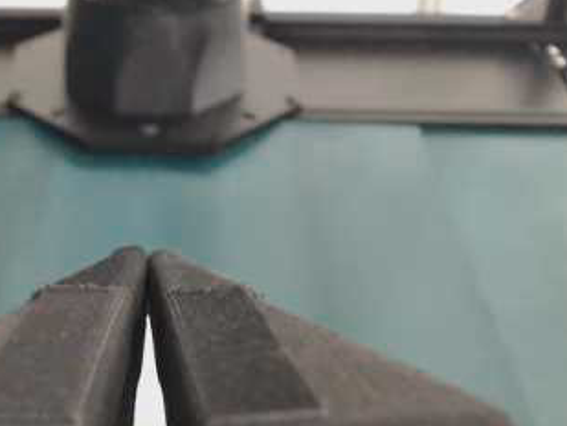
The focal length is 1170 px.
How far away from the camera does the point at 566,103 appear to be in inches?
34.02

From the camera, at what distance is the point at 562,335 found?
620 millimetres

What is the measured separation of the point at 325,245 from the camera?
26.62 inches

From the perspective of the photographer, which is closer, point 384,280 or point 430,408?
point 430,408

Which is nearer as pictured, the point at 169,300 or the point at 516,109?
the point at 169,300

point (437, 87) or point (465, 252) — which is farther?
point (437, 87)

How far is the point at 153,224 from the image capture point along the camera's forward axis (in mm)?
682

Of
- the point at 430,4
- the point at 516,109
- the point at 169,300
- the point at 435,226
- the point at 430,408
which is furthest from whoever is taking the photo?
the point at 430,4

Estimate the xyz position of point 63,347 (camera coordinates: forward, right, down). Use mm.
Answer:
(114, -22, 13)

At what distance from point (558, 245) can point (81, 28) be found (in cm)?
33.0

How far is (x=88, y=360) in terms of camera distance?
11.0cm

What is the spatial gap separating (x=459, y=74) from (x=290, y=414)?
2.700ft

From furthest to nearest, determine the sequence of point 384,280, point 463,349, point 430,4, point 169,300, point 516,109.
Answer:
point 430,4, point 516,109, point 384,280, point 463,349, point 169,300

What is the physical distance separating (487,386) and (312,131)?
10.78 inches

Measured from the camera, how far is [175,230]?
0.680m

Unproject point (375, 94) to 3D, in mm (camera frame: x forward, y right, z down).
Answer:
(861, 66, -86)

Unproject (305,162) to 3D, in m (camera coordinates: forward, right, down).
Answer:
(0.761, 0.014, -0.033)

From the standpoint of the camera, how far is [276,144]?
77.9cm

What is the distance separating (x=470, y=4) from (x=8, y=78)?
17.43 inches

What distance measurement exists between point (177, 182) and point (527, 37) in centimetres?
36.7

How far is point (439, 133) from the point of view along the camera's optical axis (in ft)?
2.669

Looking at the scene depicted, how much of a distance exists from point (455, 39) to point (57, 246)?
1.405 ft

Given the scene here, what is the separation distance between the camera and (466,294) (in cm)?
64.2
